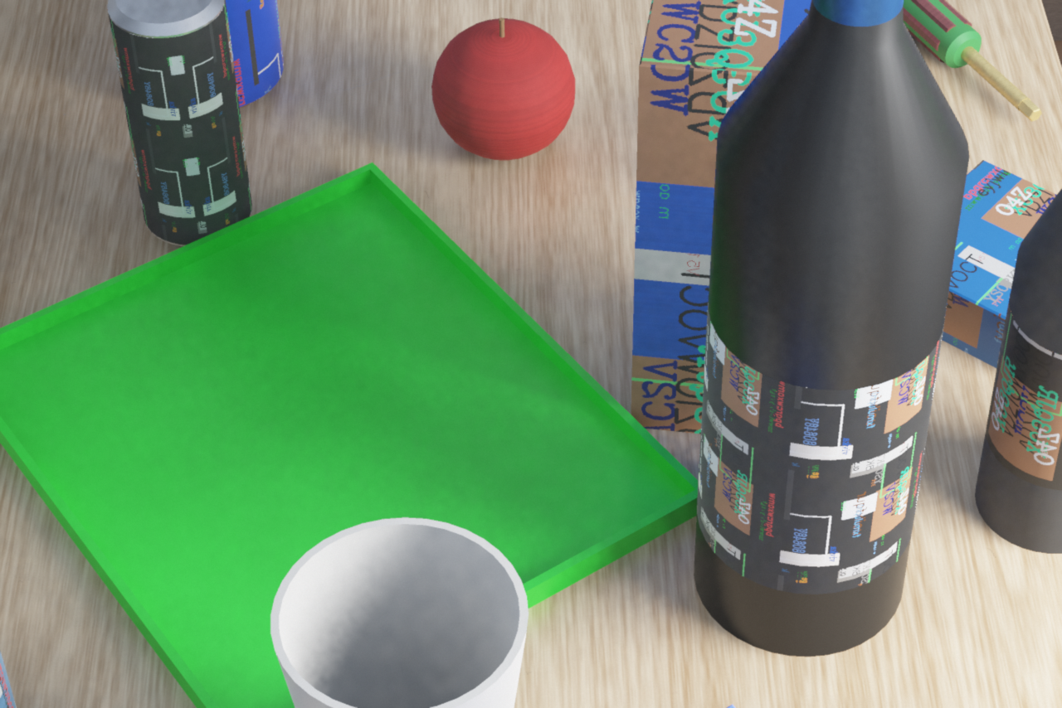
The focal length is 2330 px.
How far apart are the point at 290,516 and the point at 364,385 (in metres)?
0.083

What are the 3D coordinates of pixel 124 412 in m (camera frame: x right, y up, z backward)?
(-0.183, -0.026, -1.047)

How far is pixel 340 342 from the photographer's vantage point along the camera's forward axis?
3.532 feet

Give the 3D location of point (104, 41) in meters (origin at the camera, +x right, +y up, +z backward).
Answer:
(-0.229, 0.168, -1.249)

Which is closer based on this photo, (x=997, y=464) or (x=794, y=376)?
(x=794, y=376)

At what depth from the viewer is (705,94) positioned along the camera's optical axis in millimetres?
902

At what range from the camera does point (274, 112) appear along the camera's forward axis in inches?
47.37

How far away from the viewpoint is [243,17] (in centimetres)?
116.3

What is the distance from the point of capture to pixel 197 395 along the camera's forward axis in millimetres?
1053

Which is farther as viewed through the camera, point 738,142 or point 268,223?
point 268,223

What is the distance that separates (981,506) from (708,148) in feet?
0.675

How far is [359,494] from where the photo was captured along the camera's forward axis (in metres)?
1.009

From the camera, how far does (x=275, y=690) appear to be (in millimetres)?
935

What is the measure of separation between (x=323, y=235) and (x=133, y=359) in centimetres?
11.8

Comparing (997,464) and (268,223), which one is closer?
(997,464)

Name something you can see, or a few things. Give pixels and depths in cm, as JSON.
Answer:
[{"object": "can", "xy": [182, 115], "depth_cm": 106.8}]

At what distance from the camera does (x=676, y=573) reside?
0.979 m

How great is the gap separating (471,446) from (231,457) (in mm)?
106
